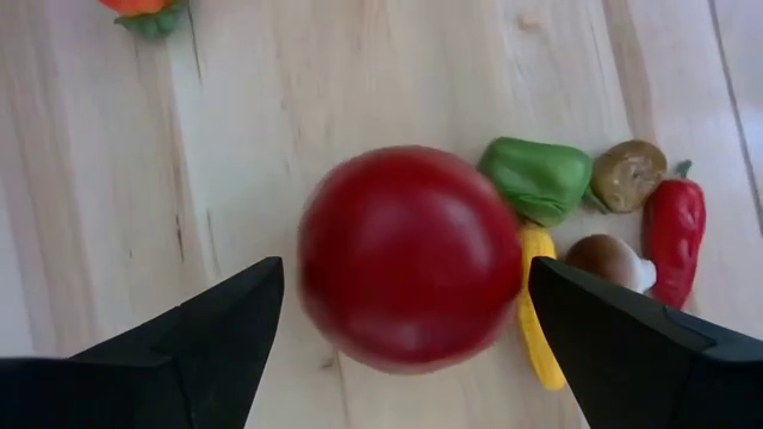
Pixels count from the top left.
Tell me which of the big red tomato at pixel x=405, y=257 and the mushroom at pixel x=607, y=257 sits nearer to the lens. It's the big red tomato.
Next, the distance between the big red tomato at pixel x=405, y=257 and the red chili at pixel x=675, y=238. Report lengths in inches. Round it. Roughly 4 in.
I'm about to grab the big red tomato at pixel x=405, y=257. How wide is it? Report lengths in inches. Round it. Maybe 2 in.
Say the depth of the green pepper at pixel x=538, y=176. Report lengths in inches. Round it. About 5 in from the camera.
